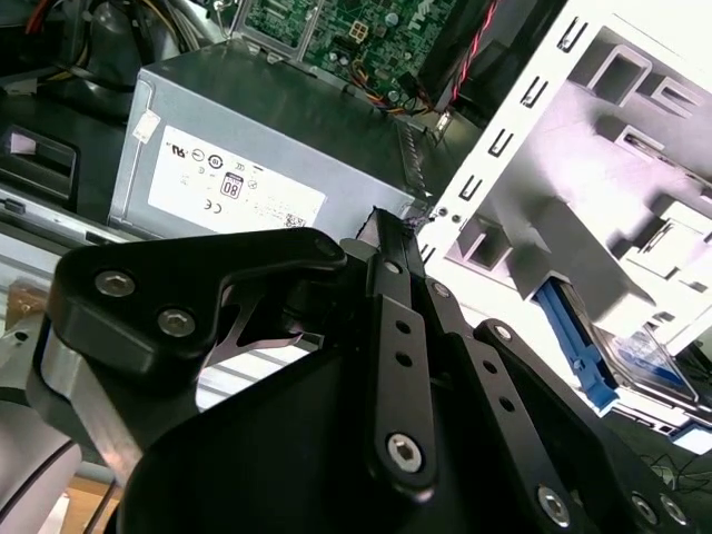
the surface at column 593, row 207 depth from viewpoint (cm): 36.7
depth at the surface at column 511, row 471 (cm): 6.6
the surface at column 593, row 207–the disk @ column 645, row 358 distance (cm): 12.7
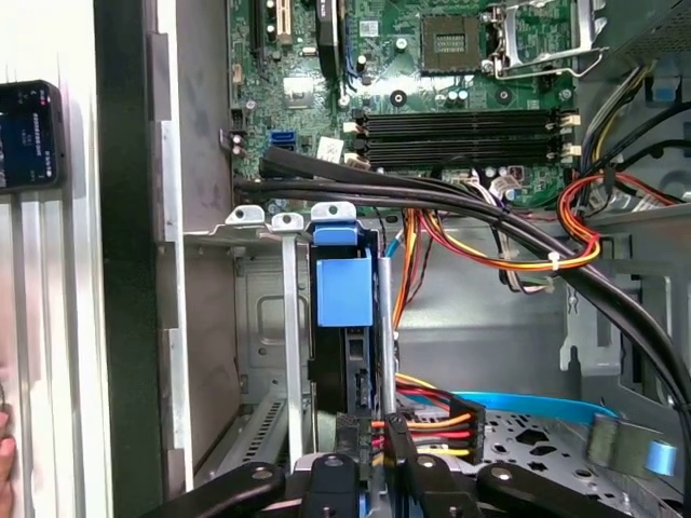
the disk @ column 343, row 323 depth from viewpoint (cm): 16.5
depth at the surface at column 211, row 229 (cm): 26.7
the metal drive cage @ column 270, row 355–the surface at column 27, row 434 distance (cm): 20.2
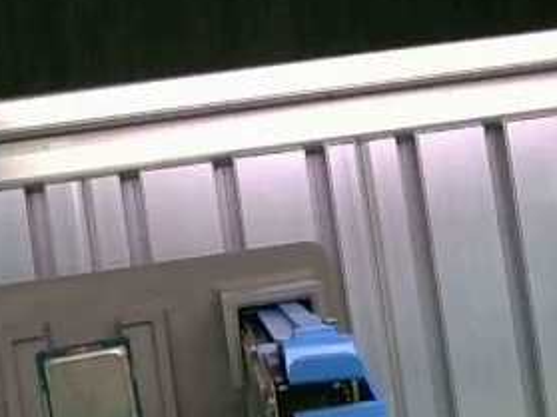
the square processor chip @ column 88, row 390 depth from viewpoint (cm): 30.8
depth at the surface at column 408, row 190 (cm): 34.3
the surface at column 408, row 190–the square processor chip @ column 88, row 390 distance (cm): 15.5
